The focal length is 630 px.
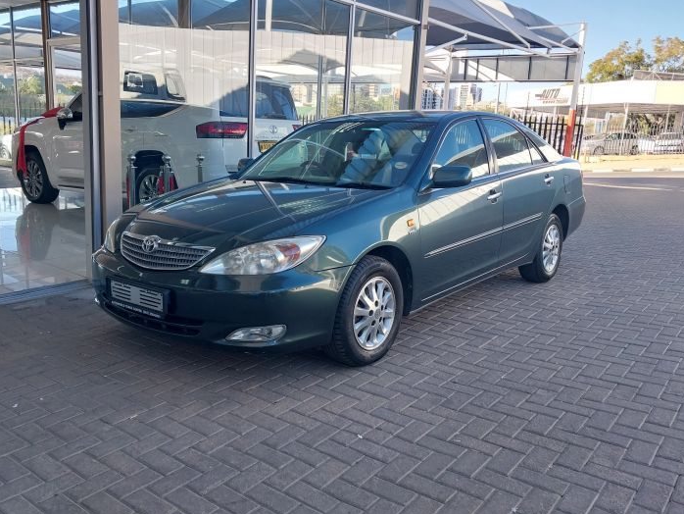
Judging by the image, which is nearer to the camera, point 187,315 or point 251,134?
point 187,315

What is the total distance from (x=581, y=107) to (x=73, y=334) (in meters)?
42.5

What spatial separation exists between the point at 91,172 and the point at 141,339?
1.96m

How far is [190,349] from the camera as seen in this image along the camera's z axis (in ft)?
14.2

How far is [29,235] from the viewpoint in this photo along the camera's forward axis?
309 inches

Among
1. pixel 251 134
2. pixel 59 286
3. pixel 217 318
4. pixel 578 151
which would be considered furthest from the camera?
pixel 578 151

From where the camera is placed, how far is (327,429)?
3.32 metres

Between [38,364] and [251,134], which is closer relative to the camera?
[38,364]

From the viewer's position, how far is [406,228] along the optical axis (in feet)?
14.0

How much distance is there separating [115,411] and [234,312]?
0.83m

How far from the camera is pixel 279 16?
320 inches

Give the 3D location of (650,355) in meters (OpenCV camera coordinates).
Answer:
(2.17, 0.69, 4.52)

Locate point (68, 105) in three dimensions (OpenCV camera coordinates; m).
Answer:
(-4.13, -2.28, 9.43)

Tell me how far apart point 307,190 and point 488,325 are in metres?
1.86

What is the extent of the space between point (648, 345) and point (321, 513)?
317 centimetres

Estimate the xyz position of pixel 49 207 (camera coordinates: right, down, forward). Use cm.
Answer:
(-475, -80, 1017)

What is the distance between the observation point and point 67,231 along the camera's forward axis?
327 inches

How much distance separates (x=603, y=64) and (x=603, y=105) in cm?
1398

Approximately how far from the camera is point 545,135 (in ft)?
67.1

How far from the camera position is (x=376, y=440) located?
3.21 meters

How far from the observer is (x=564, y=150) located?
19.6m

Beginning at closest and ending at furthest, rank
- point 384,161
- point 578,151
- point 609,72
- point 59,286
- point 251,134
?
point 384,161 → point 59,286 → point 251,134 → point 578,151 → point 609,72

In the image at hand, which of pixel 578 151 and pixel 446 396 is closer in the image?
pixel 446 396
